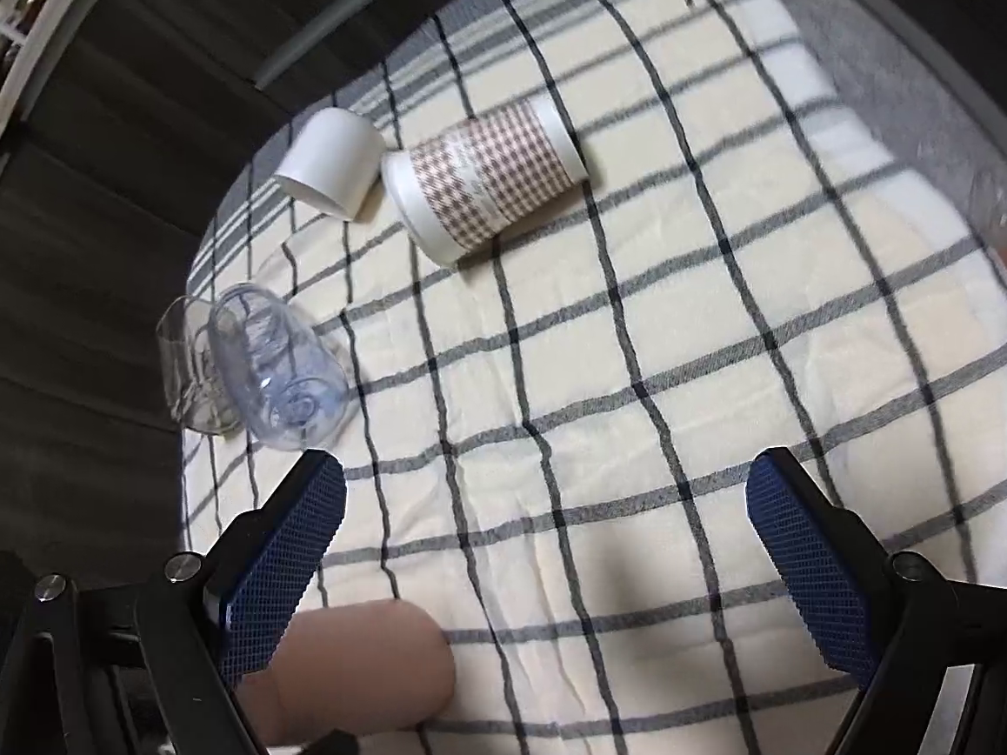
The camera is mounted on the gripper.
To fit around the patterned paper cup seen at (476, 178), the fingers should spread 59 millimeters.
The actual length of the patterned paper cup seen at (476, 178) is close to 94 millimeters.
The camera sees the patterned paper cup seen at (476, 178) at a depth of 260 millimeters.
